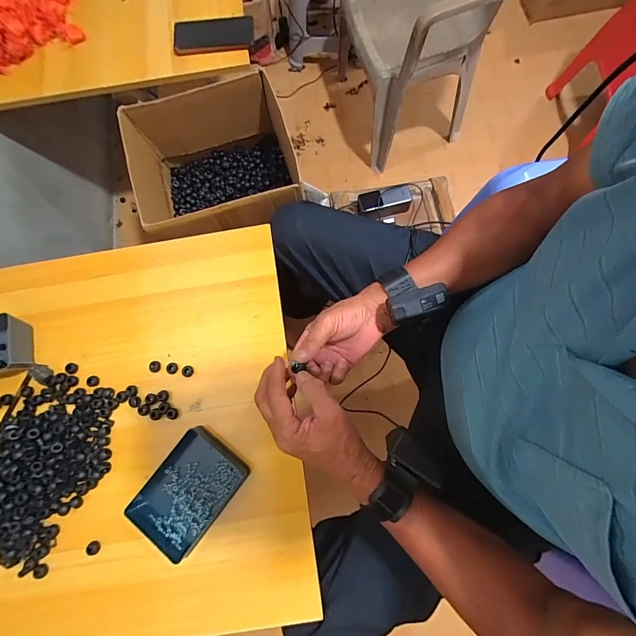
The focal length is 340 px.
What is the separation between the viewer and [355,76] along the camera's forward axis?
1.274m

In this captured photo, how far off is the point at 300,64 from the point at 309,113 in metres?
0.226

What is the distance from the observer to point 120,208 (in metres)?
1.216

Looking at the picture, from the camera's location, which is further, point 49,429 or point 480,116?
point 480,116

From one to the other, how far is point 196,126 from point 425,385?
70.3 cm

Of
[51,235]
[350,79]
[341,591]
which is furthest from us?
[350,79]

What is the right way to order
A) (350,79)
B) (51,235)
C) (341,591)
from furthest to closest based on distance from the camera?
(350,79), (51,235), (341,591)

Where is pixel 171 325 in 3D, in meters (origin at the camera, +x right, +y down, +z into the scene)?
(-0.243, 0.012, 0.567)

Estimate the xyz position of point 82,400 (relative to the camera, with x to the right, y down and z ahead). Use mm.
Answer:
(-372, 131, 538)

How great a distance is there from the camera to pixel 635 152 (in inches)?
8.82

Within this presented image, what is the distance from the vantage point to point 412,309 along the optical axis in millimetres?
379

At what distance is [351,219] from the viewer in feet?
1.859

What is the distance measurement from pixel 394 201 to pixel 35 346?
798 mm

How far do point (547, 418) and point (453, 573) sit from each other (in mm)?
190

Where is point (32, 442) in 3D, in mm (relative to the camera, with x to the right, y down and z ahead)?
(-424, 185, 505)

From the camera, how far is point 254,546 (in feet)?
1.597

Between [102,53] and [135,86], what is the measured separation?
0.427 ft

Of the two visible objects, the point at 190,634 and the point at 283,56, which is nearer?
the point at 190,634

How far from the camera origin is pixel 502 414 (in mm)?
291

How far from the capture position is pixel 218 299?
22.63 inches

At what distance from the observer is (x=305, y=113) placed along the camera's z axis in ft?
4.080

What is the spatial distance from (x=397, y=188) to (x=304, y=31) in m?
0.793
